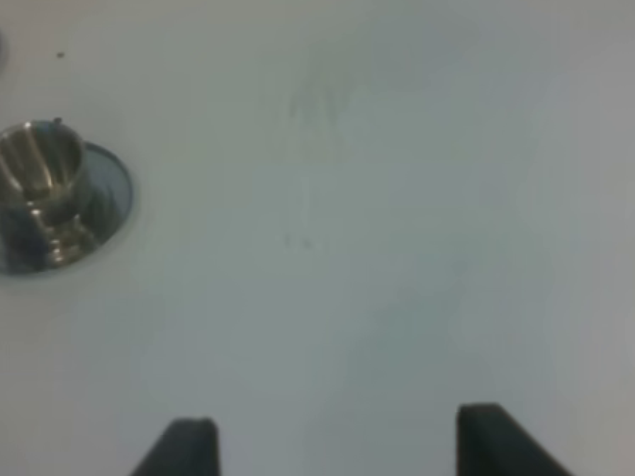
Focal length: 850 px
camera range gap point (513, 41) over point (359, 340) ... 5.0 inches
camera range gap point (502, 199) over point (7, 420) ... 3.0 inches
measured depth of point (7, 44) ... 21.5 inches
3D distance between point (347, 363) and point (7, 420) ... 6.2 inches
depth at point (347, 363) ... 16.0 inches
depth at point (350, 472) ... 14.7 inches
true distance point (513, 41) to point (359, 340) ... 9.3 inches
